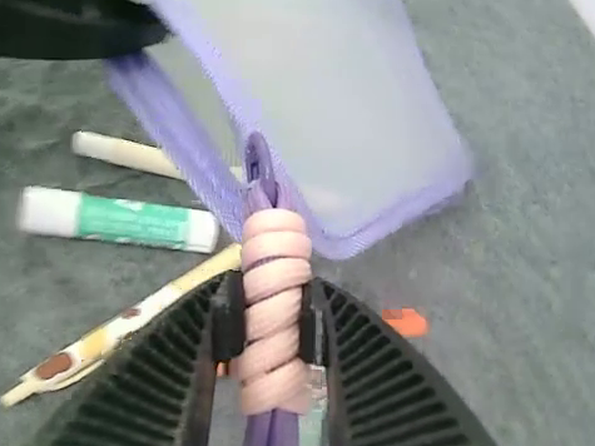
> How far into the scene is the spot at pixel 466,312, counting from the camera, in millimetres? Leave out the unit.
329
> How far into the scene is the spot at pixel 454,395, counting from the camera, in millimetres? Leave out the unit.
92
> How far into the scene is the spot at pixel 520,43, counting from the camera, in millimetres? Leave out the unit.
420
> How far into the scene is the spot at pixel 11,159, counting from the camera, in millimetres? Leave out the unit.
259
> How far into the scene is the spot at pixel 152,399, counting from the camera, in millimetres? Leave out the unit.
92
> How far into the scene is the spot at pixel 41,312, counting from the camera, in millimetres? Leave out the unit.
247
